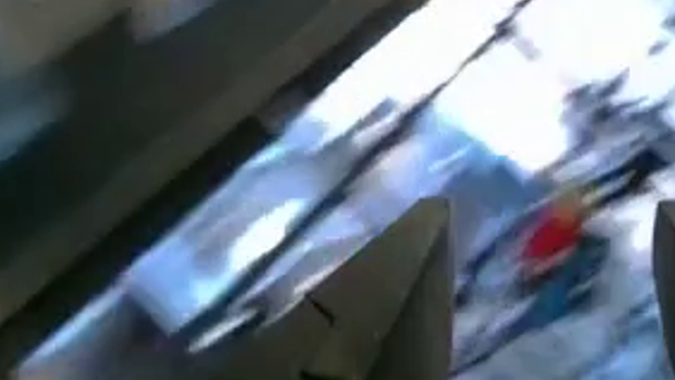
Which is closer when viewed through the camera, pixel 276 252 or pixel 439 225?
pixel 439 225

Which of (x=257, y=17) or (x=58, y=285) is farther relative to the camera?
(x=257, y=17)

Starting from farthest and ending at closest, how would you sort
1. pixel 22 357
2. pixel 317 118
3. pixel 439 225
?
pixel 317 118, pixel 22 357, pixel 439 225

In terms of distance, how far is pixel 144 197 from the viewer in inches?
123.28

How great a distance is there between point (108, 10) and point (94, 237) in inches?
33.51

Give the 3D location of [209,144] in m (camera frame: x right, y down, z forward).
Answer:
(-0.481, -0.187, 3.204)

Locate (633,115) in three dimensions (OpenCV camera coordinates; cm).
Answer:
(129.7, -31.8, 326.4)

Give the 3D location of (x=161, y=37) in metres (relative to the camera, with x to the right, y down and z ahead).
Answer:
(-0.699, -0.632, 3.319)

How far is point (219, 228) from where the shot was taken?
10.424 ft

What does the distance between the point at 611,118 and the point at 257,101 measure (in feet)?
4.952

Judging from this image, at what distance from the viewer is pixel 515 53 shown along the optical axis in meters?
3.366

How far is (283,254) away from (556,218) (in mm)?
1111

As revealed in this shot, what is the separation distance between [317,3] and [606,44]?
1.304m

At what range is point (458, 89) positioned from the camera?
10.957 feet

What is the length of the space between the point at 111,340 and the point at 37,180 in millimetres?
650

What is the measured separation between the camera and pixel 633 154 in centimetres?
323.2

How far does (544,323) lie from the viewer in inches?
122.30

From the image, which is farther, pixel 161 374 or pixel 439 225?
pixel 161 374

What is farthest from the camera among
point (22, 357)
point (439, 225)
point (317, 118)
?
point (317, 118)

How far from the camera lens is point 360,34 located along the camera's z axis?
339.6 cm

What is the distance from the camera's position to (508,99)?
10.909ft

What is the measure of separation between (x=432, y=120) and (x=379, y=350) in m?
3.278

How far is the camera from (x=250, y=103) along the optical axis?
3.252 m
